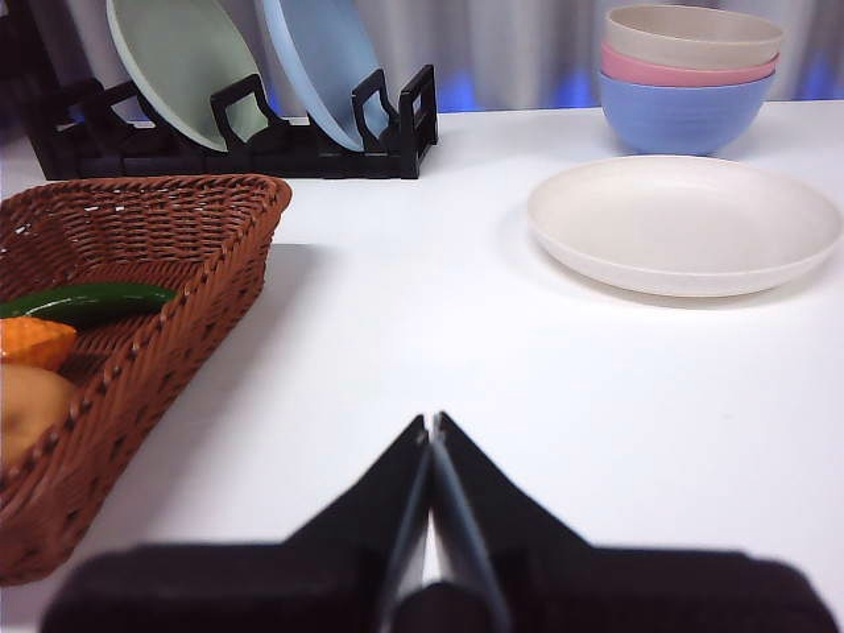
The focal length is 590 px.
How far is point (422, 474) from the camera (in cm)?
10.6
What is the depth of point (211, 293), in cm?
30.1
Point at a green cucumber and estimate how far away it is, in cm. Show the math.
Location: (83, 303)
Edge pixels: (85, 283), (89, 327)
Apparent size = √((89 − 85)² + (327 − 283)²) = 44 px
Physical size ≈ 2.5 cm
Depth = focal length × physical size / apparent size = 590 × 2.5 / 44 = 33.5 cm
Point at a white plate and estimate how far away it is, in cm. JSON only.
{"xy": [657, 224], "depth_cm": 43.8}
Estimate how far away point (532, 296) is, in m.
0.380
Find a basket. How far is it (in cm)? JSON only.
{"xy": [191, 234], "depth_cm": 41.4}
